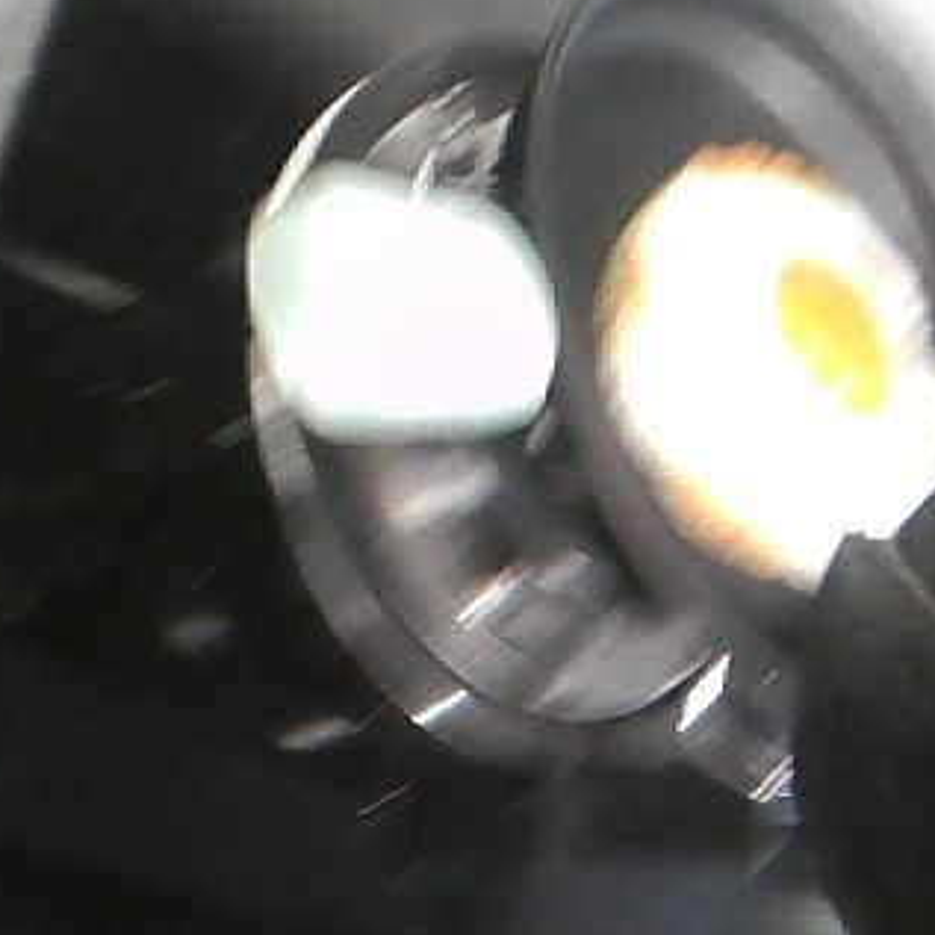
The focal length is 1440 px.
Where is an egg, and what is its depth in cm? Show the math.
Position in the image: (777, 381)
Edges: (657, 194), (889, 535)
Apparent size = sqrt((889 - 657)^2 + (535 - 194)^2) = 412 px
Physical size ≈ 9.4 cm
Distance from the camera = focal length * physical size / apparent size = 1440 * 9.4 / 412 = 32.9 cm
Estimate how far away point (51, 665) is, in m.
0.261
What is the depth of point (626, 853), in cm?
34.1
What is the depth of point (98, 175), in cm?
29.8
